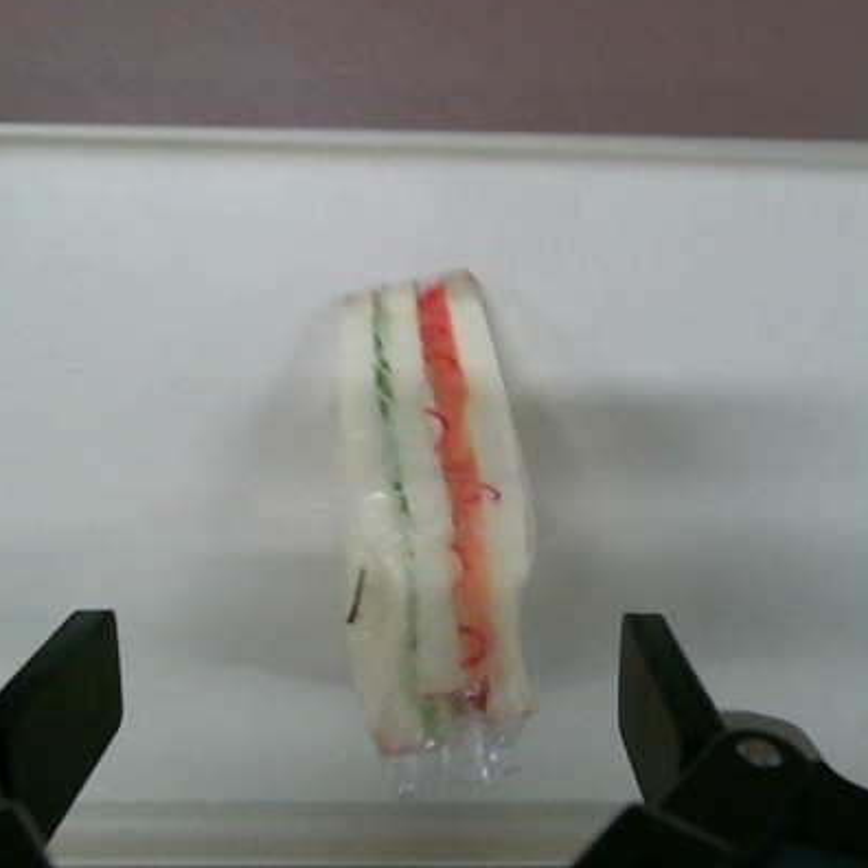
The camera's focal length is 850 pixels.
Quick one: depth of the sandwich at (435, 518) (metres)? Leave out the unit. 0.237
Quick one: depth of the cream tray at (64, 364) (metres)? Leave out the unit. 0.297
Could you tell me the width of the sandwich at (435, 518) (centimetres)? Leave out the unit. 5.5
